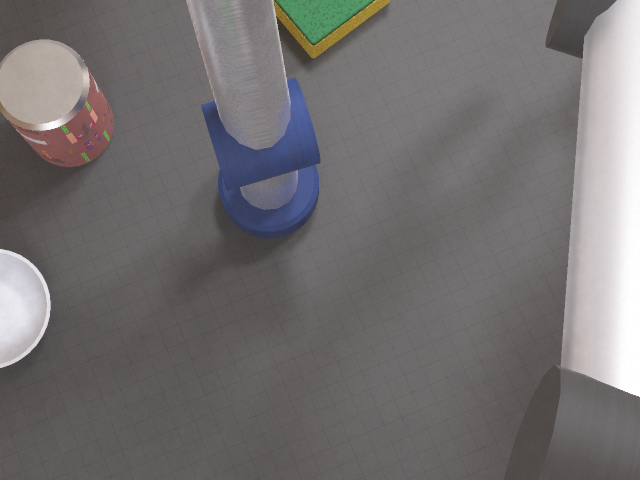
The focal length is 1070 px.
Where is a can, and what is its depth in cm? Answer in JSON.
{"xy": [55, 103], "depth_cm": 81.6}
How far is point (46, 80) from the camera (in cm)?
82.0
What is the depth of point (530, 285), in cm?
90.1
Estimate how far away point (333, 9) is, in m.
0.912
